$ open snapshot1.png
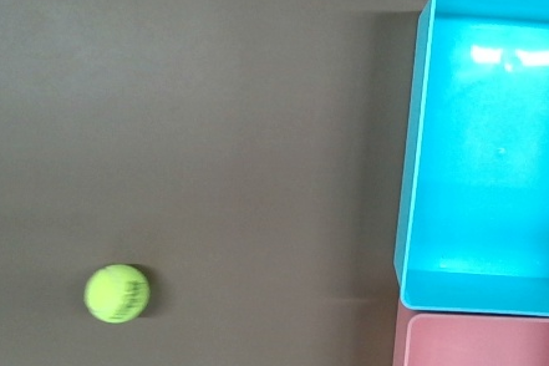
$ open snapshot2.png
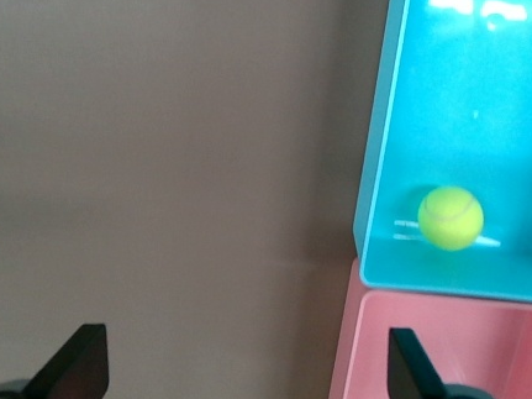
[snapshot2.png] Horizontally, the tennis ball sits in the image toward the right.
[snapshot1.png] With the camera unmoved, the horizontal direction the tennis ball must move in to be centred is right.
